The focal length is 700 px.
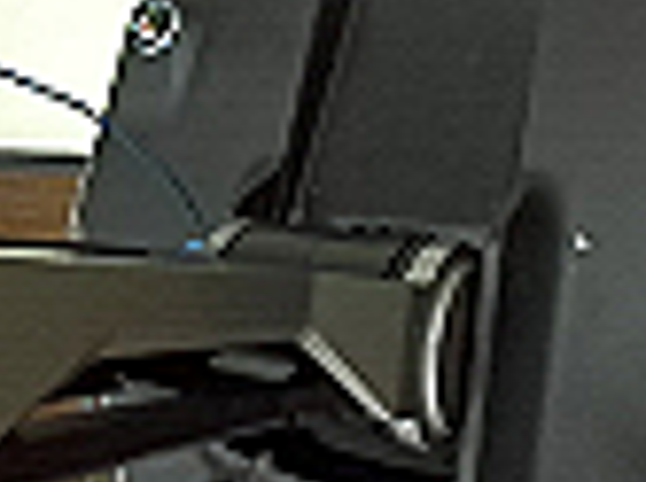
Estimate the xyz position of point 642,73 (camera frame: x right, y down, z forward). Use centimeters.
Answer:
(20.2, -10.6, 42.8)

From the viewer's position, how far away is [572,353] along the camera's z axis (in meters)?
0.41

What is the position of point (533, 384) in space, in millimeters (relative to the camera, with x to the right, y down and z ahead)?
(126, 86, 421)

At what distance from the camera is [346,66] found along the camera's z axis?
59.8 cm

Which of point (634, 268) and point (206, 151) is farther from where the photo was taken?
point (206, 151)

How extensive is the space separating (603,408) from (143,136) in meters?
0.45

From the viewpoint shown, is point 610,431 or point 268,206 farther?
point 268,206

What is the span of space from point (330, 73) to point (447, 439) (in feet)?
1.07

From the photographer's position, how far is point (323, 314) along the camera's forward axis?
331 millimetres

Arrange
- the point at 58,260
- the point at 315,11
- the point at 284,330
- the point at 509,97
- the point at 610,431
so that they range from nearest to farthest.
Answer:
1. the point at 58,260
2. the point at 284,330
3. the point at 610,431
4. the point at 509,97
5. the point at 315,11

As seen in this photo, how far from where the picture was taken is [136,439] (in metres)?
0.27

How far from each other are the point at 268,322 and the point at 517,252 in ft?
0.67

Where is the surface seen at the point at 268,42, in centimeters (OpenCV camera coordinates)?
(-4.6, -17.2, 60.0)

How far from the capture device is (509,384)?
0.43 meters

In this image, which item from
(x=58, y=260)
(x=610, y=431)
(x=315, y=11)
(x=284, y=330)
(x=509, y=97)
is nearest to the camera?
(x=58, y=260)

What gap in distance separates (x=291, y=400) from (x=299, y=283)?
0.210ft

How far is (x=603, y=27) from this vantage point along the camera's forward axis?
44.4cm

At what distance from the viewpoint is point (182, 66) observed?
64.5cm

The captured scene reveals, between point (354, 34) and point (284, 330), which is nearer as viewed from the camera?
point (284, 330)

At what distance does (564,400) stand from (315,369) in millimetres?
158

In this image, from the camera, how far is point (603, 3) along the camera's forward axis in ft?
1.46

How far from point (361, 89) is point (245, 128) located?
10.3 cm

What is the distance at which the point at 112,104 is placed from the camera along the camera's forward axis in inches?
26.66
